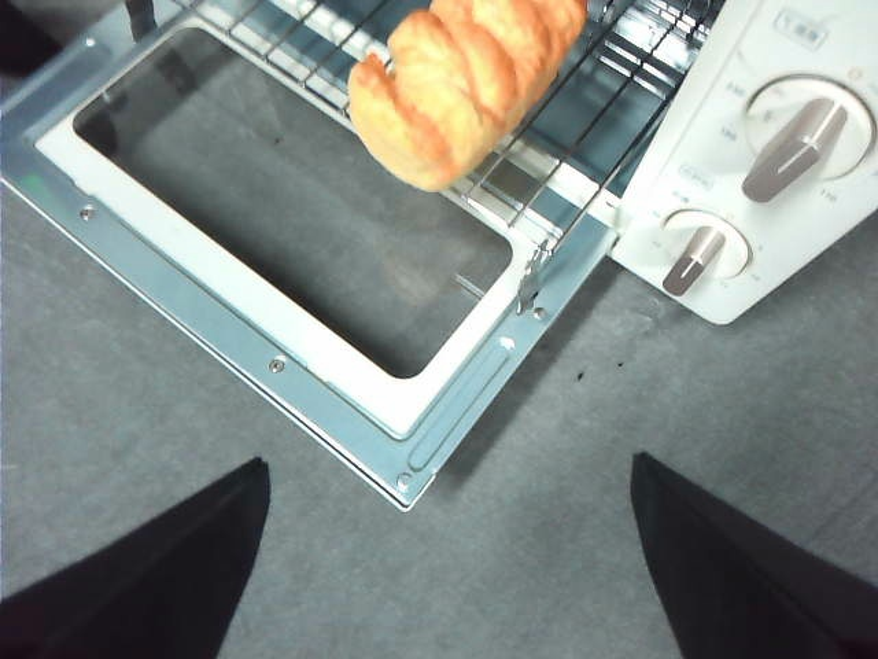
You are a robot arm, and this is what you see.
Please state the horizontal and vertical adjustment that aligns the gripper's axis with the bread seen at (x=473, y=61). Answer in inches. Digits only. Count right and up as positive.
[0.3, 3.2]
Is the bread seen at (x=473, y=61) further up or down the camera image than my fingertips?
up
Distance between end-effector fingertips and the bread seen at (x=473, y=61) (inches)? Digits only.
6.7
